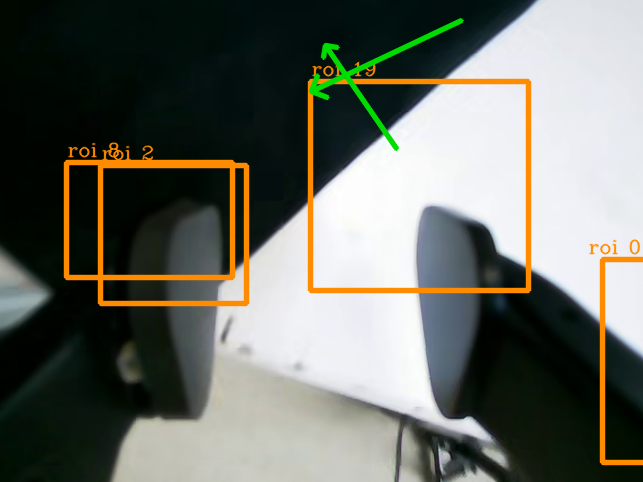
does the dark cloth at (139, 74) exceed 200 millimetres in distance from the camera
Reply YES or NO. NO
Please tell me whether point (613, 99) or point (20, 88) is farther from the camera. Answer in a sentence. My answer is point (613, 99).
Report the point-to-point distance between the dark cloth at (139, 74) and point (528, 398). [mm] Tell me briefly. About 124 millimetres, straight-line.
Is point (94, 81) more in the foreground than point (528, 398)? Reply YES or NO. NO
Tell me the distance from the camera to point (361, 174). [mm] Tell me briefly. 148 millimetres.
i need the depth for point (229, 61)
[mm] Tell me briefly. Estimated at 145 millimetres.
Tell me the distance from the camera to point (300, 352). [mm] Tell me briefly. Roughly 138 millimetres.
